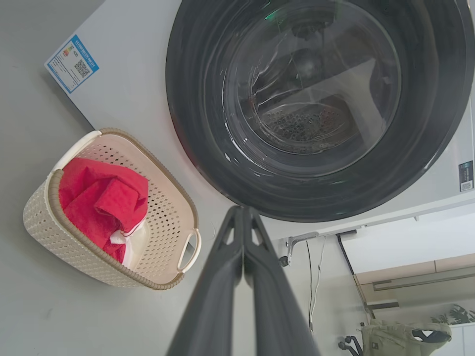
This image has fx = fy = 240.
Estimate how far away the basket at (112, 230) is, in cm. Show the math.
Physical size ≈ 22.8 cm
Opposite edges: (81, 270), (162, 166)
Size in the image = sqrt((162 - 81)^2 + (270 - 166)^2) = 132 px
Depth = focal length * physical size / size in the image = 240 * 22.8 / 132 = 41.5 cm
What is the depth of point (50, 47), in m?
0.489
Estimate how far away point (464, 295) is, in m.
3.321
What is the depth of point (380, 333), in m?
2.371
